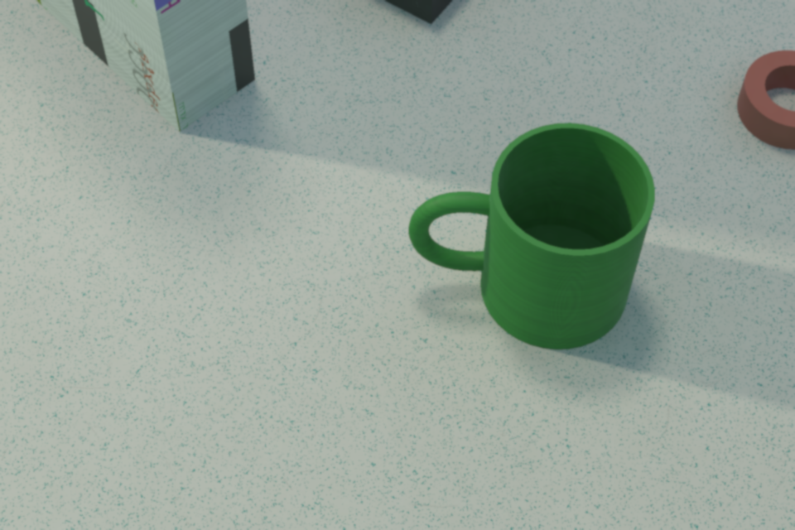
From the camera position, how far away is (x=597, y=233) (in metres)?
0.706

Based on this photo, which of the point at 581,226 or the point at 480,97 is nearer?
the point at 581,226

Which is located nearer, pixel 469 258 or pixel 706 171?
pixel 469 258

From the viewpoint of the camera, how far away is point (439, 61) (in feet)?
2.557

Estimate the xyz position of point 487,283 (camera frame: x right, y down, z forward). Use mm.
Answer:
(43, 9, 677)

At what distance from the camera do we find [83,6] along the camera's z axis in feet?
2.446

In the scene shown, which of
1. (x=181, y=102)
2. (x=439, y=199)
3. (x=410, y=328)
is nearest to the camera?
(x=439, y=199)

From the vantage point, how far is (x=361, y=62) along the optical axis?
0.779 m

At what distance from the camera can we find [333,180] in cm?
73.4

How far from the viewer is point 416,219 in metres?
0.650

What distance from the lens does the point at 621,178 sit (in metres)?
0.660

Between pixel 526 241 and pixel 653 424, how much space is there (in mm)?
115

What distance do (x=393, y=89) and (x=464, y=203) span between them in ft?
0.496

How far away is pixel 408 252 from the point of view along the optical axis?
710 millimetres

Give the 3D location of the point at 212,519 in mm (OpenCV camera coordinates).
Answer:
(-83, 115, 631)

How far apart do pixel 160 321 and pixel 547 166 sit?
0.203 metres

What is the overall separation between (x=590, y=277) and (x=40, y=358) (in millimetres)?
266

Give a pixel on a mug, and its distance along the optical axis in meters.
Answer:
(559, 209), 0.703 meters
